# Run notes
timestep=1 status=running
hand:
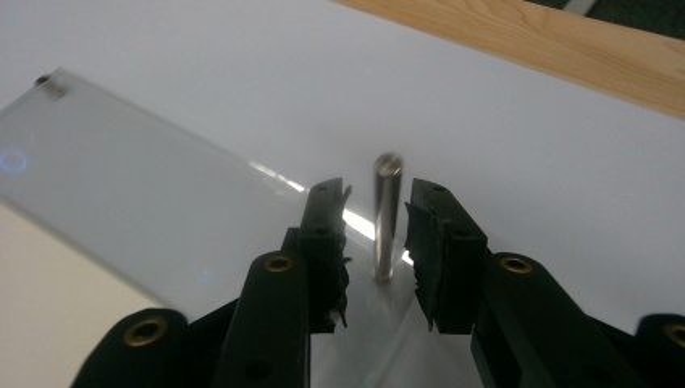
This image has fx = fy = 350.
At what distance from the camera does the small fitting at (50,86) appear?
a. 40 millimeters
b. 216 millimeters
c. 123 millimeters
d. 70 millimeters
b

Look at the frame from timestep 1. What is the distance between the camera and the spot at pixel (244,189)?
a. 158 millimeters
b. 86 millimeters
a

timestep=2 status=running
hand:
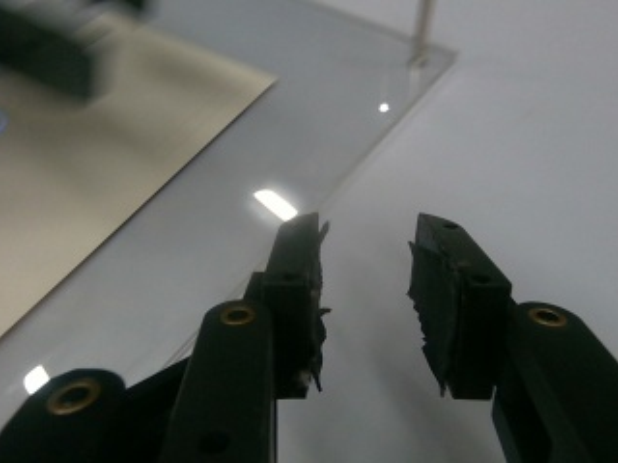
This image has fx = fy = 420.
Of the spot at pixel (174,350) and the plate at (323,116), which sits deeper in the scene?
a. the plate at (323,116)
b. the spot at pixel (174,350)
a

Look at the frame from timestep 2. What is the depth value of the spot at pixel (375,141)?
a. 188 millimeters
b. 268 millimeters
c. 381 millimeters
a

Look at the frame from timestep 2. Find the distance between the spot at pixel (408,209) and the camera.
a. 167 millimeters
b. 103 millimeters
a

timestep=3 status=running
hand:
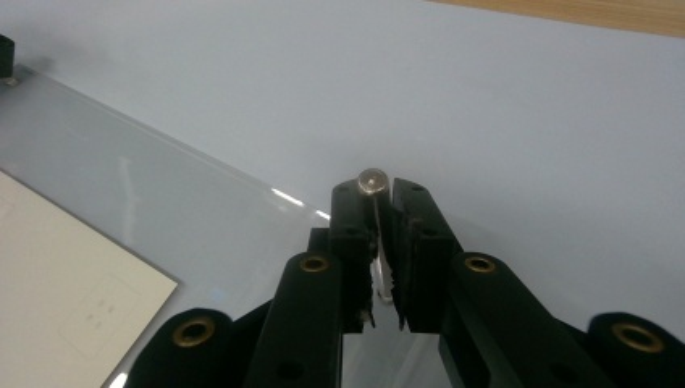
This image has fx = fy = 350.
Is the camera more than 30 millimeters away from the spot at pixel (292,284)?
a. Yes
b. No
a

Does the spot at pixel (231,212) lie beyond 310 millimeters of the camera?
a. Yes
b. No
b

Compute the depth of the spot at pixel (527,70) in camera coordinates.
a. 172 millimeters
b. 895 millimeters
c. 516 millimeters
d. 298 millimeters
a

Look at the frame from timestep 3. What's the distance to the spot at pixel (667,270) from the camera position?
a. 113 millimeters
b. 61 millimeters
a

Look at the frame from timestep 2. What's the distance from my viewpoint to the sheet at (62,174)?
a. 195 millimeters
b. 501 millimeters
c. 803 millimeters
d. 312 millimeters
a

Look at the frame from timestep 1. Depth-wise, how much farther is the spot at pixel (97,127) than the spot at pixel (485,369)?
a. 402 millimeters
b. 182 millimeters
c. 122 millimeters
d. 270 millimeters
c

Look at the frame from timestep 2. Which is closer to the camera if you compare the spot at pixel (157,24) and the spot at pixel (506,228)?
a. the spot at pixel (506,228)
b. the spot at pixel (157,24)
a

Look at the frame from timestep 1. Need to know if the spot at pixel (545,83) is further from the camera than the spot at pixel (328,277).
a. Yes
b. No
a

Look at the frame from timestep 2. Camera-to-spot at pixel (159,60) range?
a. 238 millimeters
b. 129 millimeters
a

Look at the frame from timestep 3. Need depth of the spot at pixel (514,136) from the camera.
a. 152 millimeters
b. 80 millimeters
a

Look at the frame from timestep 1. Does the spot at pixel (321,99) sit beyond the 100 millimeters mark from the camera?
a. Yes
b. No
a

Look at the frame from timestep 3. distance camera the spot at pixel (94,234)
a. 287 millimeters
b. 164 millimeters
b

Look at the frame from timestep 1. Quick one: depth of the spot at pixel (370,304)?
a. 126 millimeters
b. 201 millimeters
a

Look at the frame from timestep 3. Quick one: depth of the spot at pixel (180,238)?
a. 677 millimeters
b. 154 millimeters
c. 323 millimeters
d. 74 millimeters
b

